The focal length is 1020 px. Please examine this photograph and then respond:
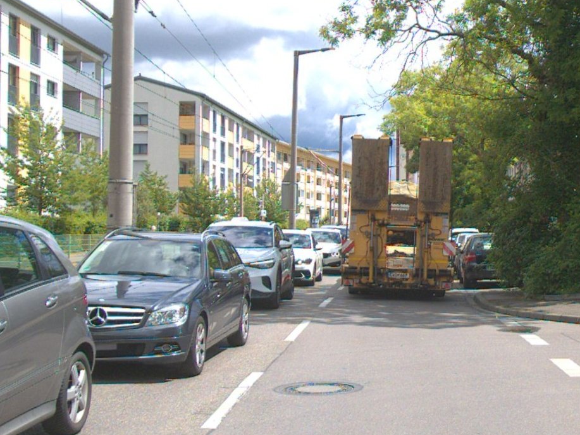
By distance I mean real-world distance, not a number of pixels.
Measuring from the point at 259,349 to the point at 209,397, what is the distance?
3782 millimetres

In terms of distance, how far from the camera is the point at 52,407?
752 centimetres

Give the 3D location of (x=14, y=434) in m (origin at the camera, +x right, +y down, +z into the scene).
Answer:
(-1.76, 1.33, 6.88)

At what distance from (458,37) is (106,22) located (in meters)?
9.42

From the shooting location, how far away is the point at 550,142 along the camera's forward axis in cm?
2258

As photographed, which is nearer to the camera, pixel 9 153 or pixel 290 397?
pixel 290 397

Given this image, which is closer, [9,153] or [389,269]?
[389,269]

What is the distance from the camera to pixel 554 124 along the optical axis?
20803mm

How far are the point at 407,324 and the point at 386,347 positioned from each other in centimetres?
371

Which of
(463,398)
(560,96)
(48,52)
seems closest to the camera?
(463,398)

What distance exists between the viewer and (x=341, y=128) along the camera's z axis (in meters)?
78.3

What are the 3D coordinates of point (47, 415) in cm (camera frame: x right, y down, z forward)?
(-169, 133, 747)

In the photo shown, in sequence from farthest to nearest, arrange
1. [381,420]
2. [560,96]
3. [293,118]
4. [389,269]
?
[293,118], [389,269], [560,96], [381,420]

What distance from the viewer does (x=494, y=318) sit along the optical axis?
60.5 feet

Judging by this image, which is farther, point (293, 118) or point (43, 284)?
point (293, 118)

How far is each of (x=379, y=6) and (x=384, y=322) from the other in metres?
12.5

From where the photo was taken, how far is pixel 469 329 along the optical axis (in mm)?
16090

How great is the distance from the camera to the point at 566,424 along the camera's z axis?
7.93m

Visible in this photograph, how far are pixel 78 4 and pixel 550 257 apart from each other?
1098 cm

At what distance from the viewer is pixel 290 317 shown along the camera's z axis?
736 inches

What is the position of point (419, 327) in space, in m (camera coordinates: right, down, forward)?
(2.09, 1.72, 16.54)

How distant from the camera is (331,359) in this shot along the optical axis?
12.5m

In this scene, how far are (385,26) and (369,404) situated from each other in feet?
63.5
